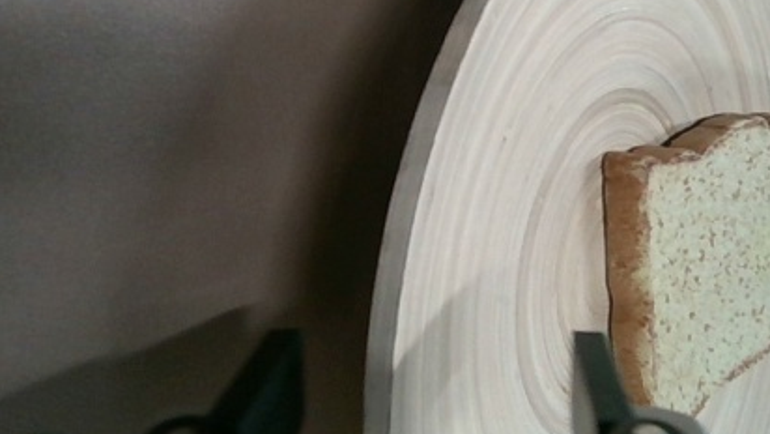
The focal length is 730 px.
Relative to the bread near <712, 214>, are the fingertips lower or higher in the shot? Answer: lower
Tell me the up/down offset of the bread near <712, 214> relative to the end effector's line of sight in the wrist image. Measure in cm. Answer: 1.1 up
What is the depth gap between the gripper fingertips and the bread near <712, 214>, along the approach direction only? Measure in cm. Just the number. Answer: 13.6
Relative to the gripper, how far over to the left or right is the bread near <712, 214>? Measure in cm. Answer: 10.6 right
